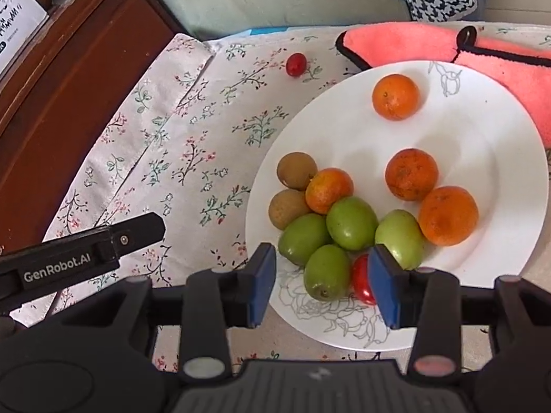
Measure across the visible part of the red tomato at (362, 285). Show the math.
Actual size ≈ 2.6 cm
Endpoints: (358, 257), (365, 303)
Size in pixels = sqrt((365 - 358)^2 + (303 - 257)^2) = 47 px
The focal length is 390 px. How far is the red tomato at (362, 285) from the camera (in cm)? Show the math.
Distance = focal length * actual size / size in pixels = 390 * 2.6 / 47 = 21.6 cm
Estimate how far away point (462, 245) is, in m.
0.204
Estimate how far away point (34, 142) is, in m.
0.359
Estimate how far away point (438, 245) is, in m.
0.200
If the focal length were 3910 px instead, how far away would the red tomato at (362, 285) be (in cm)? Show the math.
Distance = focal length * actual size / size in pixels = 3910 * 2.6 / 47 = 216.3 cm
